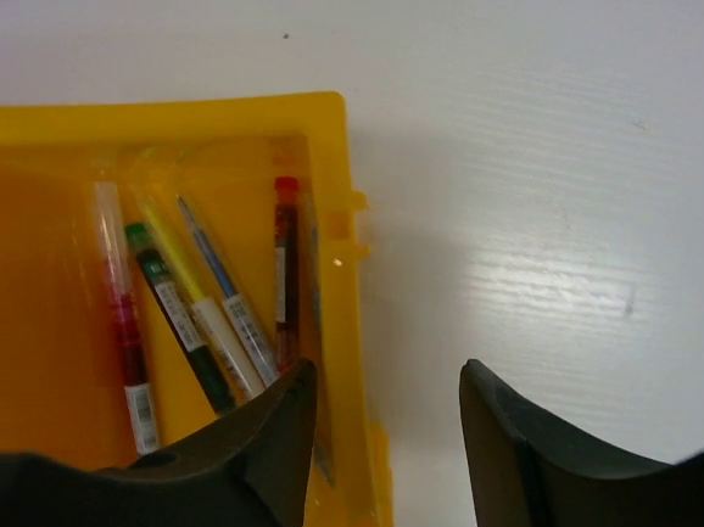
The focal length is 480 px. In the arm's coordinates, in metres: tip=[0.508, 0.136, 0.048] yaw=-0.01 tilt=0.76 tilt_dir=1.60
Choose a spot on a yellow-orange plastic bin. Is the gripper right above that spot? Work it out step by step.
Yellow-orange plastic bin: at (182, 116)
Where the gripper would land: (395, 339)
Offset right in the image ~ -0.052 m
Offset up in the image ~ 0.072 m
Image right, in the arm's axes = (cos(yaw), sin(yaw)) = (cos(-0.01), sin(-0.01)) = (1.000, -0.010)
Image up, in the arm's axes = (-sin(yaw), cos(yaw)) = (0.010, 1.000)
Move = offset right * image right + offset up * image up = -0.052 * (1.000, -0.010) + 0.072 * (0.010, 1.000) = (-0.051, 0.073) m
Goal = tip + move = (0.508, 0.136) + (-0.051, 0.073) = (0.457, 0.209) m
Length of the move = sqrt((-0.051)**2 + 0.073**2) = 0.089 m
Lined up (within 0.02 m)? 0.089 >= 0.02, so no
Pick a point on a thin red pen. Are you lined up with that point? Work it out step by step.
Thin red pen: at (124, 323)
Where the gripper would land: (395, 339)
Offset right in the image ~ -0.106 m
Offset up in the image ~ 0.010 m
Image right, in the arm's axes = (cos(yaw), sin(yaw)) = (cos(-0.01), sin(-0.01)) = (1.000, -0.010)
Image up, in the arm's axes = (-sin(yaw), cos(yaw)) = (0.010, 1.000)
Move = offset right * image right + offset up * image up = -0.106 * (1.000, -0.010) + 0.010 * (0.010, 1.000) = (-0.106, 0.011) m
Goal = tip + move = (0.508, 0.136) + (-0.106, 0.011) = (0.402, 0.147) m
Length of the move = sqrt((-0.106)**2 + 0.011**2) = 0.107 m
Lined up (within 0.02 m)? 0.107 >= 0.02, so no
